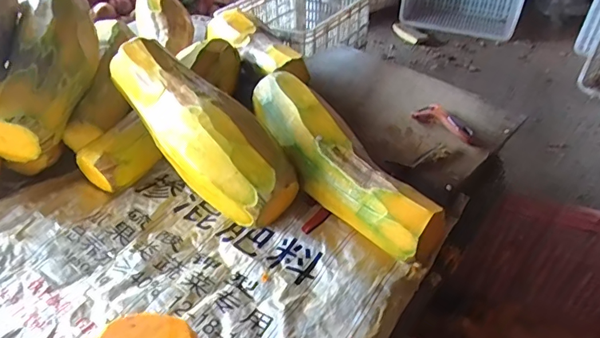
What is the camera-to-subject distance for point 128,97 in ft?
2.221

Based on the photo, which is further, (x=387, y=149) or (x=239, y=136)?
(x=387, y=149)

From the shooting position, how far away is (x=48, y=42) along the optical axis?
714 mm

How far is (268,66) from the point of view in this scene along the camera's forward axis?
34.32 inches

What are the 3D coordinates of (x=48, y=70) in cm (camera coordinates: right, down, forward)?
(-37.2, -14.5, 68.1)

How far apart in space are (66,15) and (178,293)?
51.6 cm

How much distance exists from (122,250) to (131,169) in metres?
0.125

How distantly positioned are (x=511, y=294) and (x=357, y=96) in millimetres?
496

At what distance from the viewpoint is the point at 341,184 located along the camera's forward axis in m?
0.615

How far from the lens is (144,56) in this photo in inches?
26.23

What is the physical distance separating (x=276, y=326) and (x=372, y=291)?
0.124 m

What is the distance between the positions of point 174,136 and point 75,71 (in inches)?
9.82

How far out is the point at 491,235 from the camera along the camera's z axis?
857mm

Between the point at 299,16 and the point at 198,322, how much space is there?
1892 millimetres

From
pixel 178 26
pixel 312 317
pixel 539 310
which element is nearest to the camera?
pixel 312 317

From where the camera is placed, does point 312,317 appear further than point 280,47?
No

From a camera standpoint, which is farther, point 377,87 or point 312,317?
point 377,87

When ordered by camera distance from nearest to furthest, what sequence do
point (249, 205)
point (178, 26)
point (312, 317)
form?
1. point (312, 317)
2. point (249, 205)
3. point (178, 26)

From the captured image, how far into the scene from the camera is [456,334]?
0.780 metres

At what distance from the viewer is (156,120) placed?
24.58 inches

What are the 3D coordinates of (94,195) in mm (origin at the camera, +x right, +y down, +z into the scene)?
(-307, 40, 687)

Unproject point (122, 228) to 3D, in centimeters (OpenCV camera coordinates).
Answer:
(-24.2, 8.2, 62.6)

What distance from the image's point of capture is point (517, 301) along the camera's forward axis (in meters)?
0.877
